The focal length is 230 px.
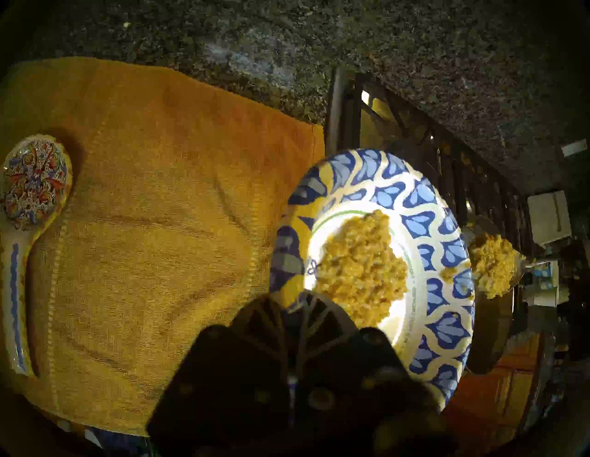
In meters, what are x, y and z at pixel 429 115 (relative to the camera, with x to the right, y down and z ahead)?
(0.343, -0.287, 0.515)

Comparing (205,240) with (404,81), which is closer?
(205,240)

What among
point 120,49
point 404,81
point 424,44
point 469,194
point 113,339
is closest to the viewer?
point 113,339

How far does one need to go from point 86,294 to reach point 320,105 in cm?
40.1

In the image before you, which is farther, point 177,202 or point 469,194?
point 469,194

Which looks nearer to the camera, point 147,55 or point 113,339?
point 113,339

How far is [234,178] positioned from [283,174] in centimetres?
6.7

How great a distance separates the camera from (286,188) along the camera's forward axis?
0.293m

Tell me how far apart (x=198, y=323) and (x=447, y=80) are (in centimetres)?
62.5

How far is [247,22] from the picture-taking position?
1.060 ft

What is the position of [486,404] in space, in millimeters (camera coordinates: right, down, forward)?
(1201, 1096, 1017)

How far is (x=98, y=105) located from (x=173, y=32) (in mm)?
165

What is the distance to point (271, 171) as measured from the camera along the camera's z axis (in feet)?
0.945

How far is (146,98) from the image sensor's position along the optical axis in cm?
23.5

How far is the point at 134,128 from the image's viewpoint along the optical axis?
0.740ft

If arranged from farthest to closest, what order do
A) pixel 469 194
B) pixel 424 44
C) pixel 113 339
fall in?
pixel 469 194, pixel 424 44, pixel 113 339

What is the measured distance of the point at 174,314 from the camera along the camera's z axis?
21.5 centimetres

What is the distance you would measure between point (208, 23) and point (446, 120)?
580 millimetres

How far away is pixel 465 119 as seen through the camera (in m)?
0.502

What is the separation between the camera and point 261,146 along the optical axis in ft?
0.945

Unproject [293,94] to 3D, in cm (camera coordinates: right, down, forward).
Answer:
(-0.1, -21.1, 33.5)

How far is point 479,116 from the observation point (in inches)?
18.90

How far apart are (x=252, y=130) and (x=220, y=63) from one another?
0.120 meters
